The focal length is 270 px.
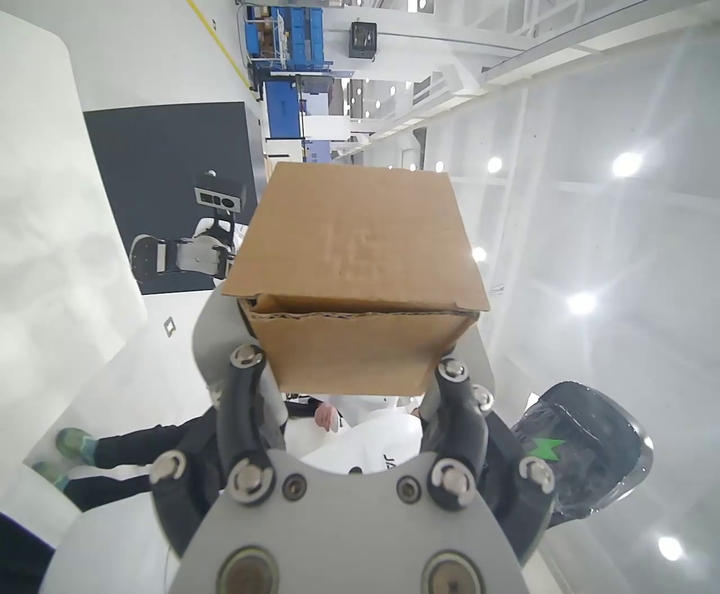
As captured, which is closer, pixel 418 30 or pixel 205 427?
pixel 205 427

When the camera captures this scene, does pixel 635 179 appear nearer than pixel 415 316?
No

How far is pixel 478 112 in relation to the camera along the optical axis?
612.7 centimetres

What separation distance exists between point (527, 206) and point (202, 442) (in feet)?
23.278

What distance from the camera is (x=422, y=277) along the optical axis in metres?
0.084

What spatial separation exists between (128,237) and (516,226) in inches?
269.55

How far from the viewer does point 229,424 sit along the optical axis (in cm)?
7.2

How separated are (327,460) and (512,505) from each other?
38.0cm

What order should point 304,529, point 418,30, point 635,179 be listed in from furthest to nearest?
point 418,30, point 635,179, point 304,529

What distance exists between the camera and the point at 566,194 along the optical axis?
197.23 inches

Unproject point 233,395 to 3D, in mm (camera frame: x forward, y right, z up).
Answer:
(77, -34, -28)

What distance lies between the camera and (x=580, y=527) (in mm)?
3897

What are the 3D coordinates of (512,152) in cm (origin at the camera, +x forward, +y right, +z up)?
(560.3, 349.3, 318.8)

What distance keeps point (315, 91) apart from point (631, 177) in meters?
6.577

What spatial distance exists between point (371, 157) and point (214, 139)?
8.555 metres

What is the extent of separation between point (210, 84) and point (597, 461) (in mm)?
4389

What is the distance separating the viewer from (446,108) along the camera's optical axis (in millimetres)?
6499

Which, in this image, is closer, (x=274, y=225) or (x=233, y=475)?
(x=233, y=475)

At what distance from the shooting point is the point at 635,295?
418.2cm

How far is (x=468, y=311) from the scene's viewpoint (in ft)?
0.265

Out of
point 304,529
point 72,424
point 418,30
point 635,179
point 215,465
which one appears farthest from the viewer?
point 418,30

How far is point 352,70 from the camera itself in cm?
569.7

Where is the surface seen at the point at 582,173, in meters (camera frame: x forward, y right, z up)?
(4.692, 4.292, 2.342)
